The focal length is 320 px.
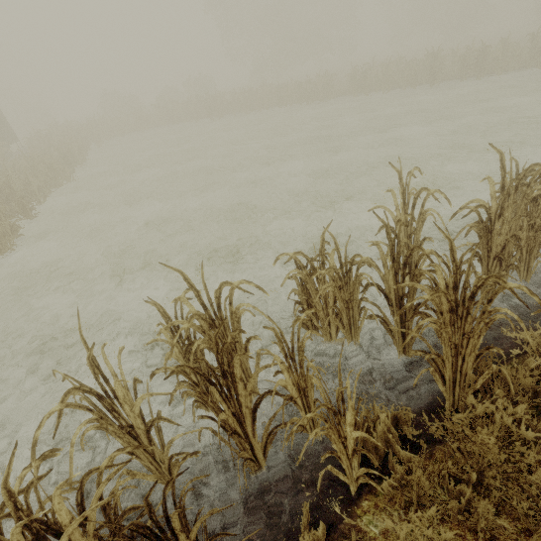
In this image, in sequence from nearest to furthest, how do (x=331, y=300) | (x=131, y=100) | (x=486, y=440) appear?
(x=486, y=440) → (x=331, y=300) → (x=131, y=100)

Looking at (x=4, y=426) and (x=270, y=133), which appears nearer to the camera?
(x=4, y=426)

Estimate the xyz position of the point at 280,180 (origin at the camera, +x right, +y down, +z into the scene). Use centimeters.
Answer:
(39, -328, 1142)

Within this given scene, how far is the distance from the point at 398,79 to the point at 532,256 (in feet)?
73.5

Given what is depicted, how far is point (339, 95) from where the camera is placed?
76.4ft

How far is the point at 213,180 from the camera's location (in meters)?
12.9

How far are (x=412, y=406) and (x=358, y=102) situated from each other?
21.2 meters

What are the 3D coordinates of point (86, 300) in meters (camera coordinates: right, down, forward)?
(-3.99, 0.64, 7.11)

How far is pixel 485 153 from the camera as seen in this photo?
371 inches

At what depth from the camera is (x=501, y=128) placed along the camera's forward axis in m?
11.0

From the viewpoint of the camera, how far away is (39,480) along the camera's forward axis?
2.01m

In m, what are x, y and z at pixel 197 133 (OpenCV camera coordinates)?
(-5.10, -9.73, 22.33)

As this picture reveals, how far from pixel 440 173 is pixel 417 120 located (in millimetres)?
7196

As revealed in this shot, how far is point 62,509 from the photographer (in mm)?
1807

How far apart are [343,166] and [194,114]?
18993 mm

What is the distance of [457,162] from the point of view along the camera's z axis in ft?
30.5

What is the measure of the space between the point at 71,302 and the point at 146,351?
3117 mm

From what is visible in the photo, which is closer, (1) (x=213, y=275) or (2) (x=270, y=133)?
(1) (x=213, y=275)

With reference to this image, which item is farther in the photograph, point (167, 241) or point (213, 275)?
point (167, 241)

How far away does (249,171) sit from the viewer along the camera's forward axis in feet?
42.8

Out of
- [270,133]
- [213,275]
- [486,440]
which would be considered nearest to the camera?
[486,440]

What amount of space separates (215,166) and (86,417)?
12.3m

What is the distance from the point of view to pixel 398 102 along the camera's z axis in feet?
58.4
